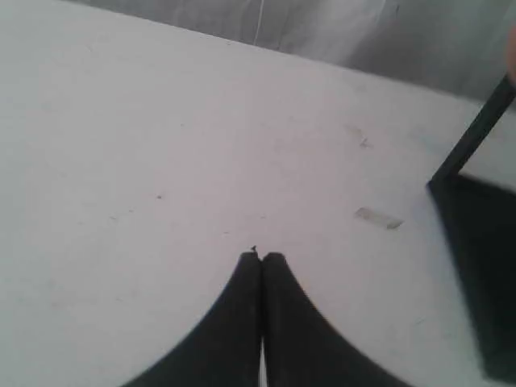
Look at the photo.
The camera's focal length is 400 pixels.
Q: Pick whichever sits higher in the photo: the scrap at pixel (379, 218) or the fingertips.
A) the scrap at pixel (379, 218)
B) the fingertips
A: A
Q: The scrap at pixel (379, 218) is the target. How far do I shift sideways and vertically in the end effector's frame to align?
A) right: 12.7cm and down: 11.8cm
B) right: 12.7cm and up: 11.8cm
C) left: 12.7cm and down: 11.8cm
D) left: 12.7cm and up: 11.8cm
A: A
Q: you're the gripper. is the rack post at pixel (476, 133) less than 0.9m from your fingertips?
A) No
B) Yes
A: B
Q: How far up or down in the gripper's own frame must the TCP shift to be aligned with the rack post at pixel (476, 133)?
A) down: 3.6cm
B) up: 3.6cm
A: A
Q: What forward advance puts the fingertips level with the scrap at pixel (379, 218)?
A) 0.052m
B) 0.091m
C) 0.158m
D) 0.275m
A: D
